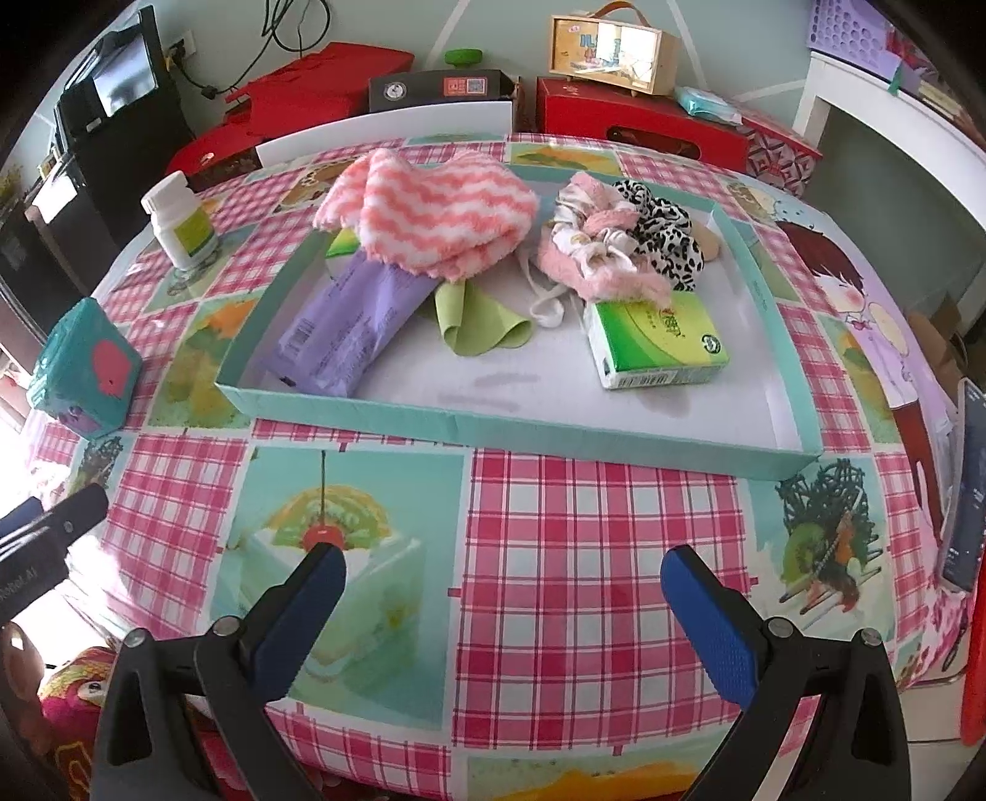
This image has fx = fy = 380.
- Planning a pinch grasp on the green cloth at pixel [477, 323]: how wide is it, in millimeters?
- Roughly 44 mm.
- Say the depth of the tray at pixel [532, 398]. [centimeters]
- Close to 16.8 cm.
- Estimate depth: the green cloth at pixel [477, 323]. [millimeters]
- Maybe 180 mm.
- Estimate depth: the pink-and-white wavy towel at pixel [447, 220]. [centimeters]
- It's 16.3 cm away.
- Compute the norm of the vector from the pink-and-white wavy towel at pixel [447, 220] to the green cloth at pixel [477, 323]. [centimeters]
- Looks like 5.5 cm.
